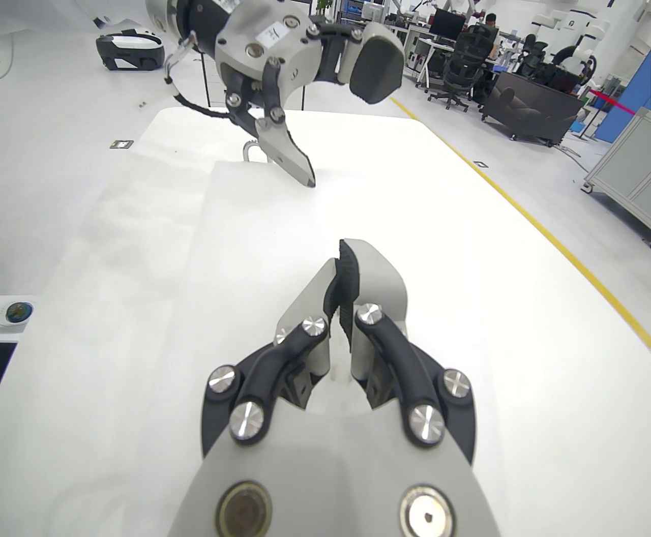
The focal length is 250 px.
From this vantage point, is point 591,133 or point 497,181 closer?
point 497,181

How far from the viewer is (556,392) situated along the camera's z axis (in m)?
0.189

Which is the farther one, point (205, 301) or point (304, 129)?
point (304, 129)

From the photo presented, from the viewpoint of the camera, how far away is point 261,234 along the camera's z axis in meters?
0.274

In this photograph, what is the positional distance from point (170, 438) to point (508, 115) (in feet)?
14.508

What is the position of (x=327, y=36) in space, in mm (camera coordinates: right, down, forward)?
(-3, -164, 177)

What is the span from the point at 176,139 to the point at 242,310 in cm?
38.1

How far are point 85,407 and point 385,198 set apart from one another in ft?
1.231

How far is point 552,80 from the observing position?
2876mm

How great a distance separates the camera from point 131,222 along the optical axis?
0.858ft

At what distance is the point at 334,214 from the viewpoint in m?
0.317

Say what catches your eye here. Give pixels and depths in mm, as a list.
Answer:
- sheet (244, 229): 276 mm

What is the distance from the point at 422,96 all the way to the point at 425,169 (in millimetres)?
4507

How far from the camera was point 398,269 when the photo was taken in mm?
264

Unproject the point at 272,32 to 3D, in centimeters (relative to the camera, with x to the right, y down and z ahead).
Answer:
(-4.1, -15.4, 16.1)

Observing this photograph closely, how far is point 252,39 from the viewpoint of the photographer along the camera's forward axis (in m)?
0.157

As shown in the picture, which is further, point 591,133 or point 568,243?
point 591,133

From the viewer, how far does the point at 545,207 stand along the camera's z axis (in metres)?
1.959
